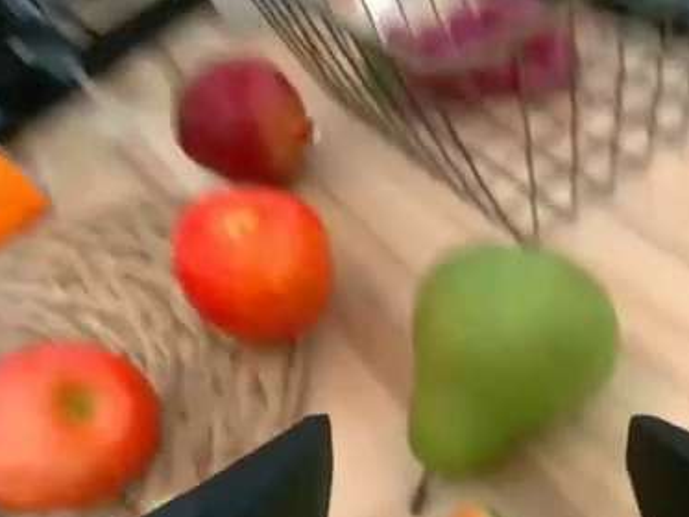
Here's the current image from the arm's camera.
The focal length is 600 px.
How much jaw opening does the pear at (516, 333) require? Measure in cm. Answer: approx. 7.4 centimeters
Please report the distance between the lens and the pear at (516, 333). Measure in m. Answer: approx. 0.202 meters
